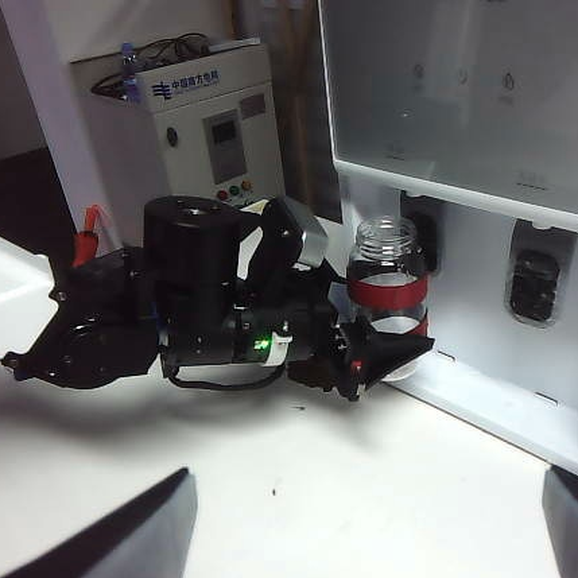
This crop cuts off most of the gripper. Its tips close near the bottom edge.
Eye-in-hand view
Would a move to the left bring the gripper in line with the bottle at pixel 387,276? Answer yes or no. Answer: no
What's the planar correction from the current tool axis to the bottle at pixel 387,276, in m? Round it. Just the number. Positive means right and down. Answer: (0.02, 0.13)
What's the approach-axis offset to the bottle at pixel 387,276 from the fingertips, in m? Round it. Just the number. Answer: 0.34
